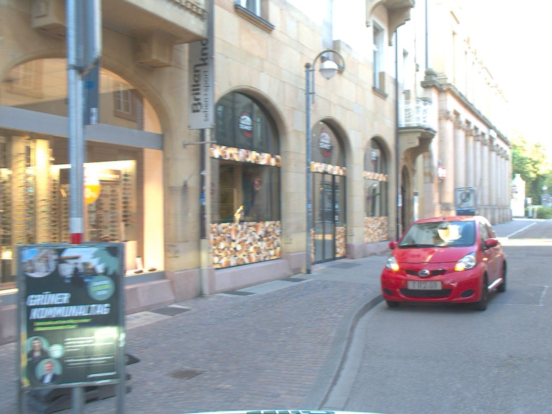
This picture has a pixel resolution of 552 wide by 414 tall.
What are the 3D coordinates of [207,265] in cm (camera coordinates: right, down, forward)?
(-115, 93, 936)

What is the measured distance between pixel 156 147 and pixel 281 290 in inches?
139

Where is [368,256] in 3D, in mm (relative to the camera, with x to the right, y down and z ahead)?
(2816, 1443, 16995)

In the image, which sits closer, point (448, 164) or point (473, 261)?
point (473, 261)

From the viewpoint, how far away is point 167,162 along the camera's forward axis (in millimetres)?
8919

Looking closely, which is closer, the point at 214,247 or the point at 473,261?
the point at 473,261

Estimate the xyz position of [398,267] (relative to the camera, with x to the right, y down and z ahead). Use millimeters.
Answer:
(2076, 975, 9507)

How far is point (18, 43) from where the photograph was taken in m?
6.27

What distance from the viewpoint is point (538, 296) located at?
1002 cm

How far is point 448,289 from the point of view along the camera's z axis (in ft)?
28.4

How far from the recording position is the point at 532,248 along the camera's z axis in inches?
851

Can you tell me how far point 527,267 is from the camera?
49.5 feet

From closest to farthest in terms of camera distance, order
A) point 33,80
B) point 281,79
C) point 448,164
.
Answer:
point 33,80
point 281,79
point 448,164

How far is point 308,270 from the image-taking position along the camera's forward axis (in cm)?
1297

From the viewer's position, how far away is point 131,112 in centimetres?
957

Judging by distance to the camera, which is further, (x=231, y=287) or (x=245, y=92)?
(x=245, y=92)

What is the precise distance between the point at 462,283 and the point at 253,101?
18.4 feet

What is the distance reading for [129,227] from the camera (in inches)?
386

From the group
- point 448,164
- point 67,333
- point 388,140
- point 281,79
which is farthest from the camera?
point 448,164

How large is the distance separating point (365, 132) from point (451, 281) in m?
8.99

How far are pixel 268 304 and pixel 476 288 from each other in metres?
3.19

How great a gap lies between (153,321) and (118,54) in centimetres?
357

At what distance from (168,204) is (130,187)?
48.9 inches
